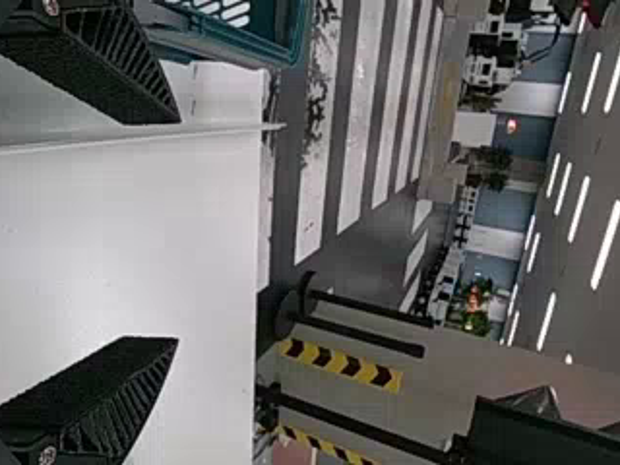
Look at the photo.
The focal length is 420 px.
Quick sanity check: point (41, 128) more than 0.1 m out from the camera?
yes

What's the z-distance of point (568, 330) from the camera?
About 6.35 m from the camera.

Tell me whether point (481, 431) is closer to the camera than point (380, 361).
yes

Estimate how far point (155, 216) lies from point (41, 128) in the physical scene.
I'd say 0.14 m.

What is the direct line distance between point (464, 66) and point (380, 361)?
Roughly 6.40 m.

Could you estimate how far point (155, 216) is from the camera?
Maybe 0.43 m.

